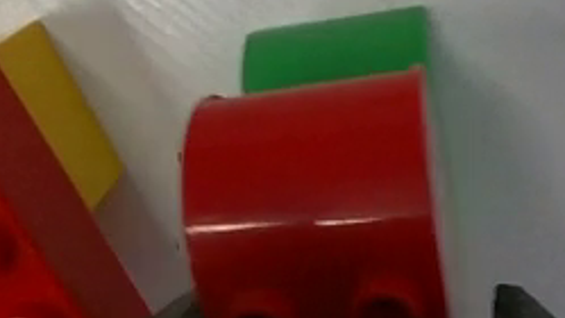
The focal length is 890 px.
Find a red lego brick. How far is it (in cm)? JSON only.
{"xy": [309, 214], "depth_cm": 11.8}
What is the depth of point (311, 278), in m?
0.123
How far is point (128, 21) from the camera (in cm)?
15.8
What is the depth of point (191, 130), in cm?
12.4
